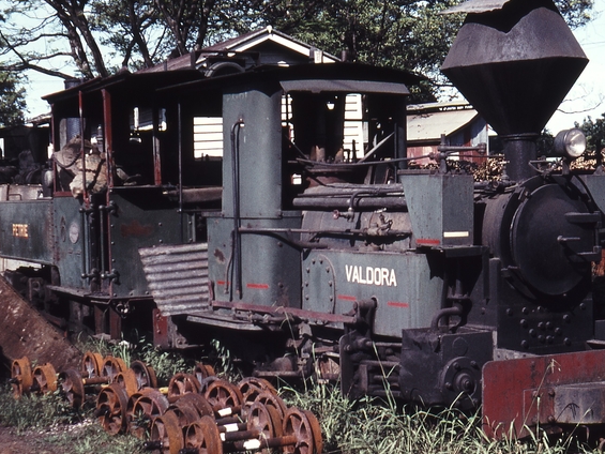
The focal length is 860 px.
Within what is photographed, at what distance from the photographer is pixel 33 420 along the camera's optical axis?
725 cm

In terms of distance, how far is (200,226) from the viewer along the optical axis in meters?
9.07

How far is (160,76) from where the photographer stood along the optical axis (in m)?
8.71

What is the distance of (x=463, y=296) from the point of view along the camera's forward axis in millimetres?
5894

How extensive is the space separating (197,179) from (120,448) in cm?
375

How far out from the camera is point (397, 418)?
5.99 metres

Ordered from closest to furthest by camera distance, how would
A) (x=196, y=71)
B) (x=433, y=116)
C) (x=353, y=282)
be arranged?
(x=353, y=282) → (x=196, y=71) → (x=433, y=116)

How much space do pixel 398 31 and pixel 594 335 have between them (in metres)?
14.7

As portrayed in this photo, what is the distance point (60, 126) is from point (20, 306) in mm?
2730

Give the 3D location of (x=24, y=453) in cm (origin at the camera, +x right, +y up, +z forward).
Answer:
(-212, -173, 653)

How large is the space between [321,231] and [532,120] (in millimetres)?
1850

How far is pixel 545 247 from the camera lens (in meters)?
5.90

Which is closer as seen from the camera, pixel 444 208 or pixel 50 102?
pixel 444 208

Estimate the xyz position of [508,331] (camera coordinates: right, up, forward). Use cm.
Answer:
(139, -71, 579)

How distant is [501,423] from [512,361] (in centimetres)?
39

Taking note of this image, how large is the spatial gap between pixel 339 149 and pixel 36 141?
10.4m

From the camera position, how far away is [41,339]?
8.50 m

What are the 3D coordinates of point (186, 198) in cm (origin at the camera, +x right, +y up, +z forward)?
(-121, 30, 901)

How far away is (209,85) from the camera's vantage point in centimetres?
767

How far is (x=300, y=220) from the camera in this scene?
721 cm

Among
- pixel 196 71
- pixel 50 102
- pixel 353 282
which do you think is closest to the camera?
pixel 353 282

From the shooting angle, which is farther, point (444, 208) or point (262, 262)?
point (262, 262)

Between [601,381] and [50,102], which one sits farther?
[50,102]
